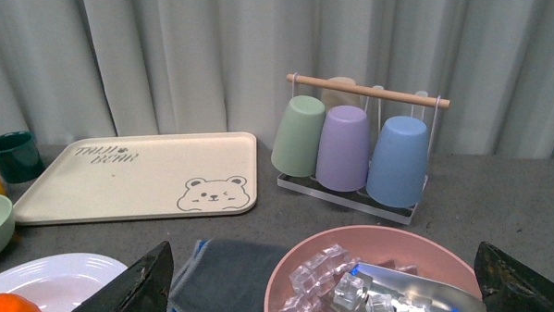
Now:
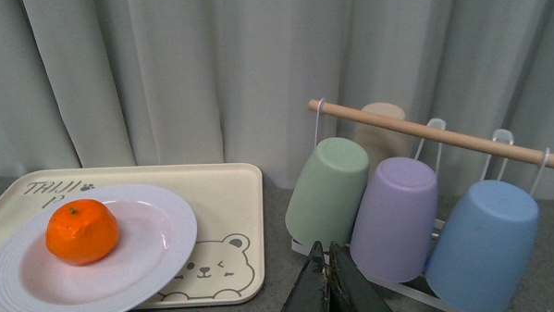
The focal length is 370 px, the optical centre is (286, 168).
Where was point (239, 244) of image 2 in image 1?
[238, 182]
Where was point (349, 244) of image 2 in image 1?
[315, 170]
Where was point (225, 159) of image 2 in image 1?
[227, 129]
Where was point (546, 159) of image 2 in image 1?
[437, 102]
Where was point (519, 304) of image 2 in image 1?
[437, 213]
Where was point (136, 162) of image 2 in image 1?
[159, 131]
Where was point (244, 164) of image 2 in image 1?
[242, 133]
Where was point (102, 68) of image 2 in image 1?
[137, 56]
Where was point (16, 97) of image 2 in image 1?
[73, 79]
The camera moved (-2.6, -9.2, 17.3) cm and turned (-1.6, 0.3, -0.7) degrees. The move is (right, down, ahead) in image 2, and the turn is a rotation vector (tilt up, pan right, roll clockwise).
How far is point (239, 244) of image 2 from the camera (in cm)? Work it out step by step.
In image 1: (238, 182)
Lens distortion: small
Without the rotation = (238, 182) rotated by (1.6, -0.3, 0.7) degrees = (236, 171)
Parallax in y = 171 - 244 = -73 px
Pixels from centre = 171 - 168 = 3 px
Depth = (focal length * move down - pixels from centre * move ahead) / parallax = (370 * (-9.2) - 3 * 17.3) / (-73) = (-3404 - 51.9) / (-73) = -3455.9 / (-73) = 47.3 cm
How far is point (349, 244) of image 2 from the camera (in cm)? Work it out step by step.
In image 1: (315, 170)
Lens distortion: small
Without the rotation = (315, 170) rotated by (1.6, -0.3, 0.7) degrees = (313, 160)
Parallax in y = 160 - 244 = -84 px
Pixels from centre = 160 - 168 = -8 px
Depth = (focal length * move down - pixels from centre * move ahead) / parallax = (370 * (-9.2) - (-8) * 17.3) / (-84) = (-3404 - (-138.4)) / (-84) = -3265.6 / (-84) = 38.9 cm
